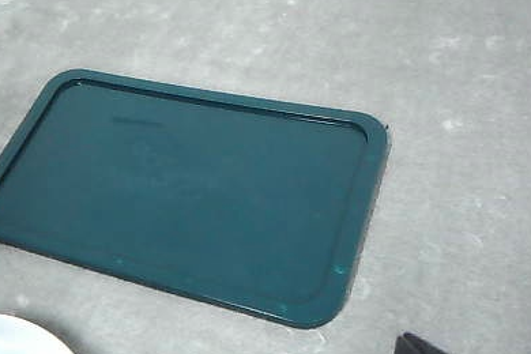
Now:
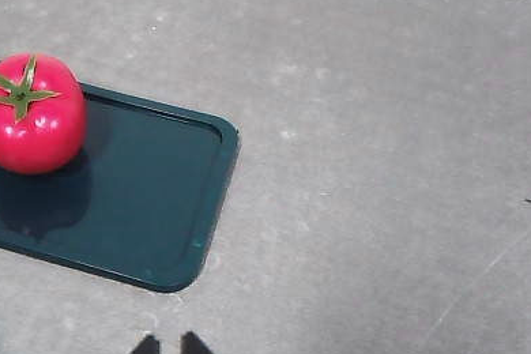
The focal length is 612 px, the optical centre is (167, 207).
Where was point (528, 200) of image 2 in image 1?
out of view
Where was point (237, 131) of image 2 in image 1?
[386, 127]
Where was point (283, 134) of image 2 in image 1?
[446, 124]
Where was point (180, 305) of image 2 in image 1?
[322, 344]
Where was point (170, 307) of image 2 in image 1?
[310, 346]
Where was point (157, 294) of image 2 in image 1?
[294, 331]
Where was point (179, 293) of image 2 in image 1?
[320, 329]
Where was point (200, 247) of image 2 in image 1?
[344, 273]
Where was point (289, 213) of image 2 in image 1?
[455, 225]
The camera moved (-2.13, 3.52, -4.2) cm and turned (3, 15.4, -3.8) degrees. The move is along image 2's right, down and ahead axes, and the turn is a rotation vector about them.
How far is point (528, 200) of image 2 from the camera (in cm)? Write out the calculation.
In image 1: out of view, so can't triangulate
Depth ≈ 47.3 cm
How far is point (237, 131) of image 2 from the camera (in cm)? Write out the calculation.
In image 1: (386, 127)
Lens distortion: small
Corrected for the turn = (386, 127) rotated by (-3, -15.4, 3.8) degrees = (216, 172)
Shift in y = 172 − 131 = 41 px
Pixels from centre = 172 − 207 = -35 px
Depth = (focal length × move down − pixels from centre × move ahead) / shift = (612 × 3.52 − (-35) × (-4.2)) / 41 = (2154.24 − 147) / 41 = 2007.24 / 41 = 49.0 cm
